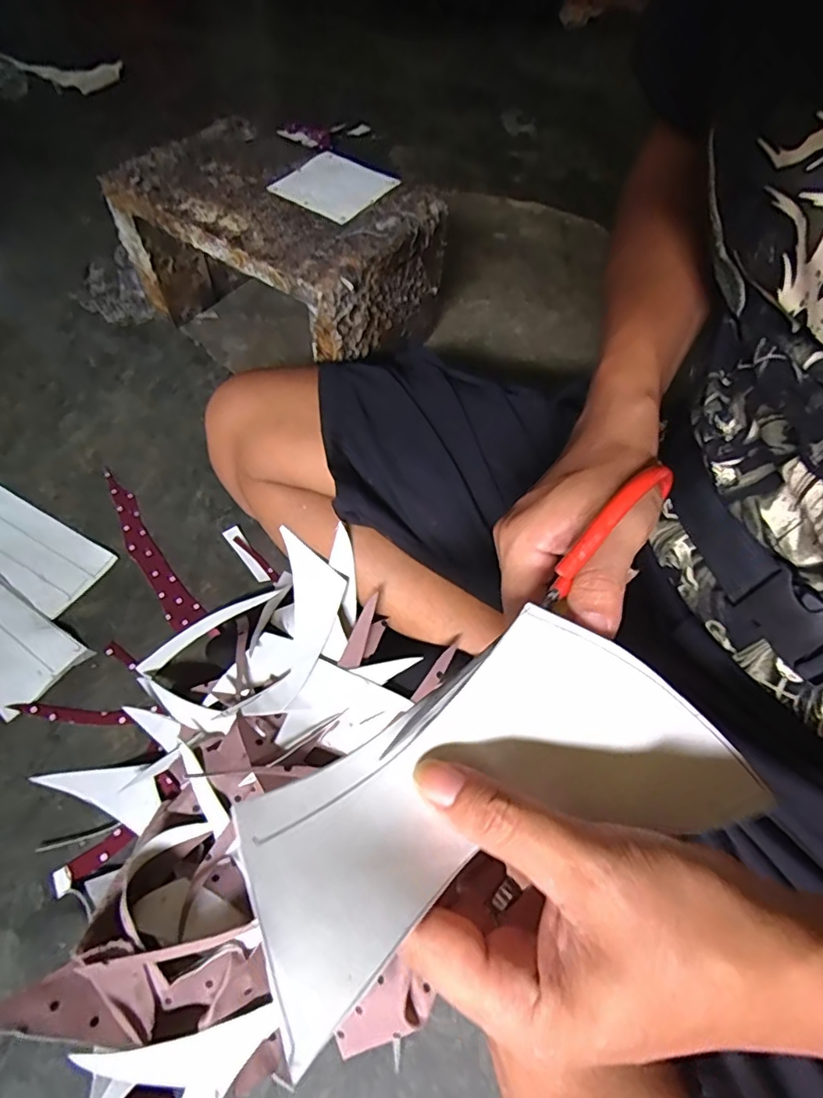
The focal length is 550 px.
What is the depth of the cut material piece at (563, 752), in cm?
21.0
